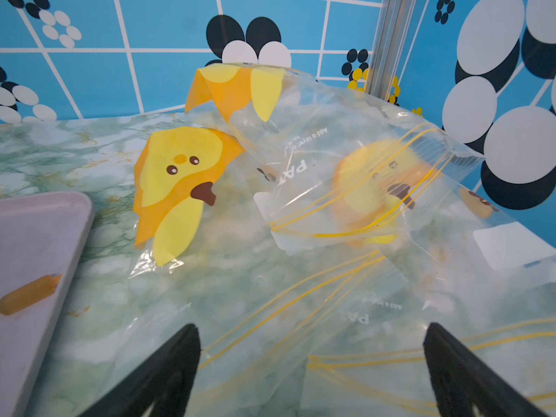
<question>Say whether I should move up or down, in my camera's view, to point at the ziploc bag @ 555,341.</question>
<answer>down</answer>
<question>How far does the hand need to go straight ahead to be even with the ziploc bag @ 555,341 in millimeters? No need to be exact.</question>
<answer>53</answer>
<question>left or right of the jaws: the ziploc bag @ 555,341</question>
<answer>right</answer>
